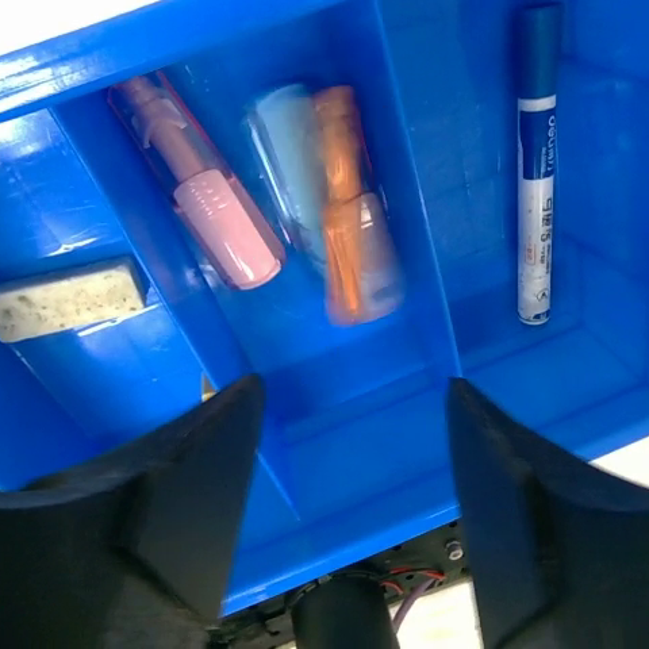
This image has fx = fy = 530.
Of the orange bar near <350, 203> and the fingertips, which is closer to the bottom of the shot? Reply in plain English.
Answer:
The fingertips are closer to the bottom edge than the orange bar near <350, 203>.
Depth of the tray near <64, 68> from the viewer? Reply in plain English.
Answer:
Roughly 10.1 cm from the viewpoint.
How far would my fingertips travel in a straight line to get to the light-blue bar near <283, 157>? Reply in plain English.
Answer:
9.4 cm.
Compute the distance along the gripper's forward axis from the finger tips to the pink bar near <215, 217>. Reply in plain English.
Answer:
Approximately 6.8 cm.
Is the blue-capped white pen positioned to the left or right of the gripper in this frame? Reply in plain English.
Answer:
The blue-capped white pen? right.
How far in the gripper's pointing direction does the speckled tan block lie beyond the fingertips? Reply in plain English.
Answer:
Around 4.9 cm to go.
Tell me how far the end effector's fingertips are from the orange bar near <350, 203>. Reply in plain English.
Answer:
The gap is 8.5 cm.
